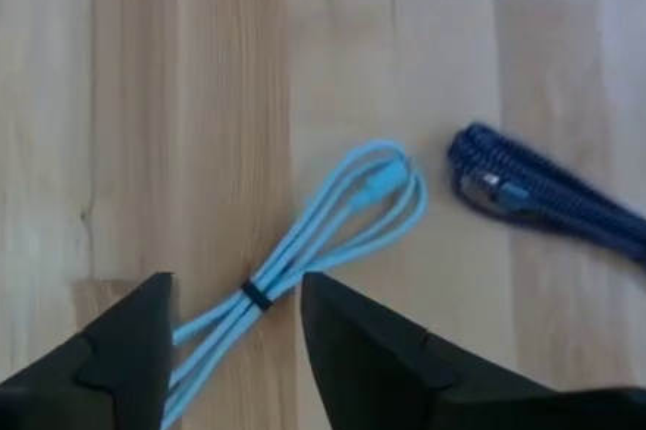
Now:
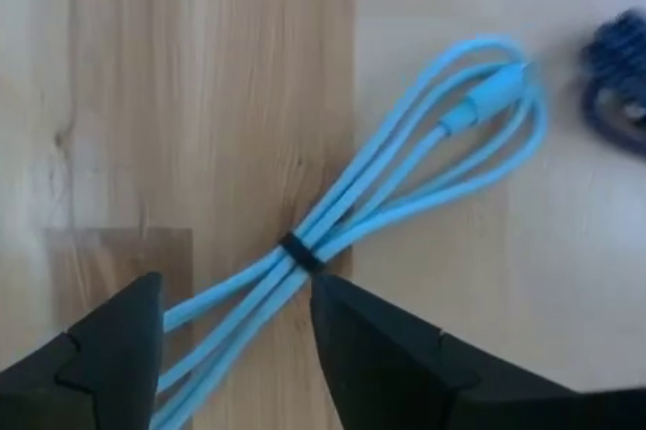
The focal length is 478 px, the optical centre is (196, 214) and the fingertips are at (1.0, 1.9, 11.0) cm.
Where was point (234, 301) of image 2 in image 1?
[209, 329]
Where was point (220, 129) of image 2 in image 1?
[197, 208]
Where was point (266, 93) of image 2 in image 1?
[229, 181]
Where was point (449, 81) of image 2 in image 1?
[356, 171]
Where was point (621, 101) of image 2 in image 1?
[476, 183]
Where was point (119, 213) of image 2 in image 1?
[126, 269]
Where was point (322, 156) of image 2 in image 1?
[269, 226]
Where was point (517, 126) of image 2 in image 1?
[407, 200]
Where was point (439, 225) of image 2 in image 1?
[355, 272]
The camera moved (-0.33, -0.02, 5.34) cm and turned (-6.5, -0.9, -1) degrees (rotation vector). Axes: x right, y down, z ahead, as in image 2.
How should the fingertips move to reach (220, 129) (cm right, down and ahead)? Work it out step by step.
In image 1: (197, 208)
Lens distortion: small
Corrected for the turn = (197, 208) rotated by (6.5, 0.9, 1) degrees = (205, 154)
Shift in y = 154 − 129 = 25 px
Pixels from centre = 154 − 214 = -60 px
Depth = (focal length × move down − pixels from centre × move ahead) / shift = (478 × (-0.02) − (-60) × 5.34) / 25 = (-9.56 − (-320.4)) / 25 = 310.84 / 25 = 12.4 cm
Right of the camera = (x − centre x) × depth / focal length = (220 − 196) × 12.4 / 478 = 0.6 cm
Down from the camera = (y − centre y) × depth / focal length = (129 − 214) × 12.4 / 478 = -2.2 cm
Offset = (right, down, depth) − fingertips = (0.6, -2.2, 12.4) − (1.0, 1.9, 11.0) = (-0.4, -4.1, 1.4) cm
Between the fingers? no
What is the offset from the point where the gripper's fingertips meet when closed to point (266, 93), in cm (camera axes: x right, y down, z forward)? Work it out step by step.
In image 1: (229, 181)
Lens distortion: small
Corrected for the turn = (229, 181) rotated by (6.5, 0.9, 1) degrees = (238, 126)
Shift in y = 126 − 93 = 33 px
Pixels from centre = 126 − 214 = -88 px
Depth = (focal length × move down − pixels from centre × move ahead) / shift = (478 × (-0.02) − (-88) × 5.34) / 33 = (-9.56 − (-469.92)) / 33 = 460.36 / 33 = 14.0 cm
Right of the camera = (x − centre x) × depth / focal length = (266 − 196) × 14.0 / 478 = 2.1 cm
Down from the camera = (y − centre y) × depth / focal length = (93 − 214) × 14.0 / 478 = -3.5 cm
Offset = (right, down, depth) − fingertips = (2.1, -3.5, 14.0) − (1.0, 1.9, 11.0) = (1.1, -5.4, 3.0) cm
Between the fingers? no
